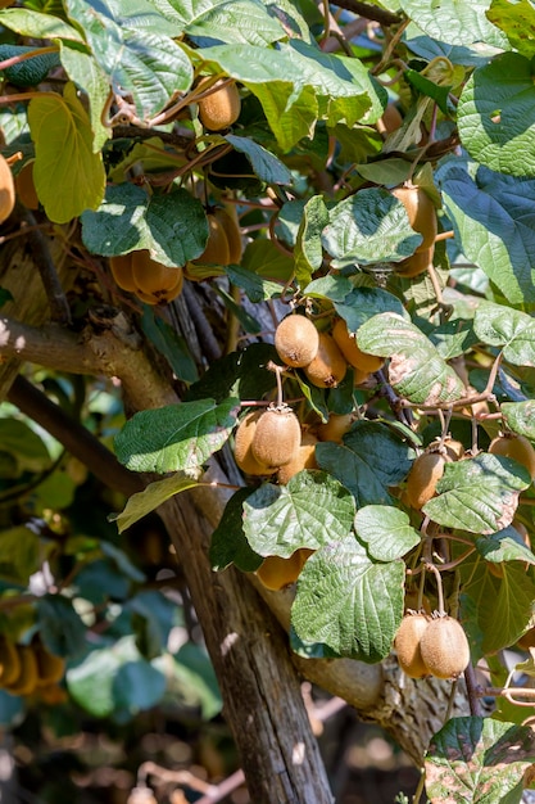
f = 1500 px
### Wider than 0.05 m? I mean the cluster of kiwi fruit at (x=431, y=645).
yes

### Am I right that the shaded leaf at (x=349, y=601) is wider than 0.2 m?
no

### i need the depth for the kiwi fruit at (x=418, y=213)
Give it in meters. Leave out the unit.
1.6

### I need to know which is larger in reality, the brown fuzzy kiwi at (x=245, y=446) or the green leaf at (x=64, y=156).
green leaf

